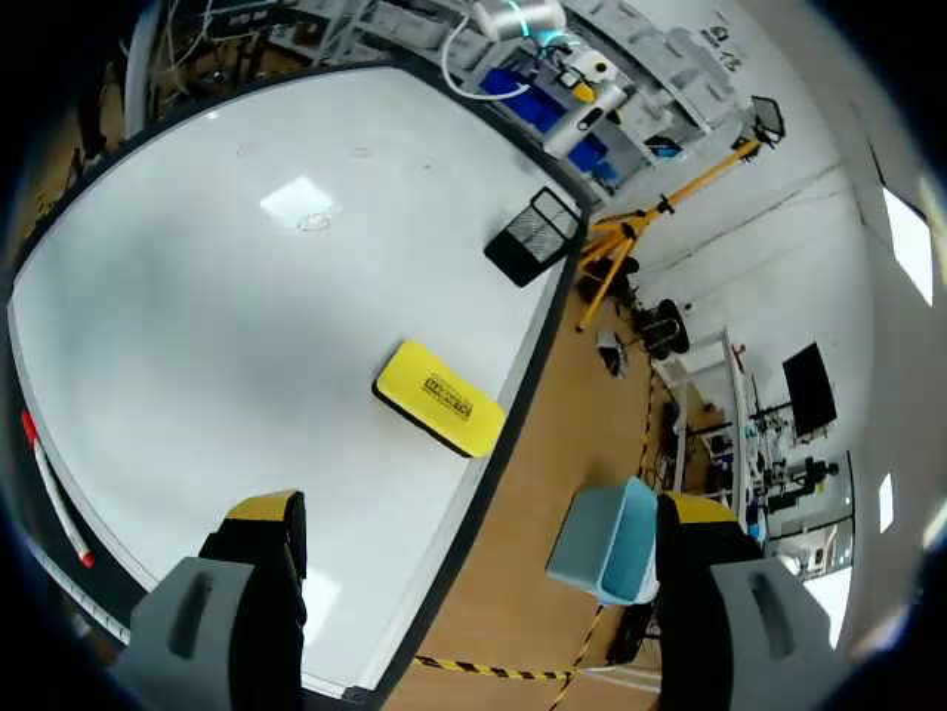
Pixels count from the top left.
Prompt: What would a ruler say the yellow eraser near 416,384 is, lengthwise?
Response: approximately 10.7 cm

